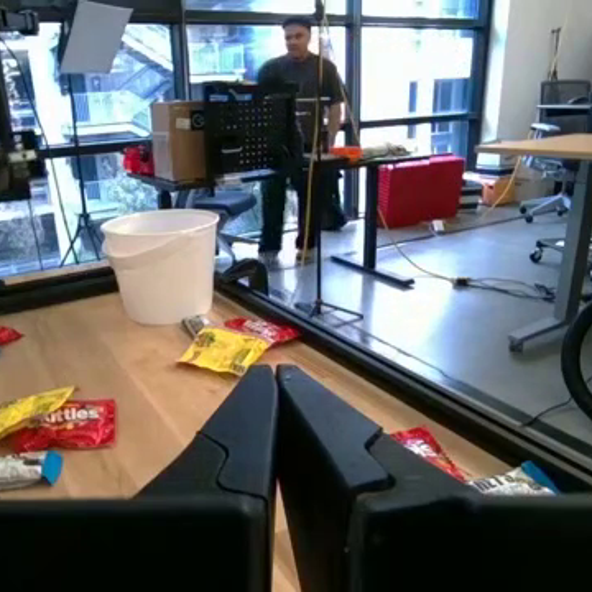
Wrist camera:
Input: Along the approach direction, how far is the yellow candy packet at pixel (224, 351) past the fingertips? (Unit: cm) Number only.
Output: 39.3
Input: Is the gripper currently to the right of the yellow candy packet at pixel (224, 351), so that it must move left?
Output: Yes.
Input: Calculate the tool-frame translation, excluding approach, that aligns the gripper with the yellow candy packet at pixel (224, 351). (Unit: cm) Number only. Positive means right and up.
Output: -1.6, -18.6
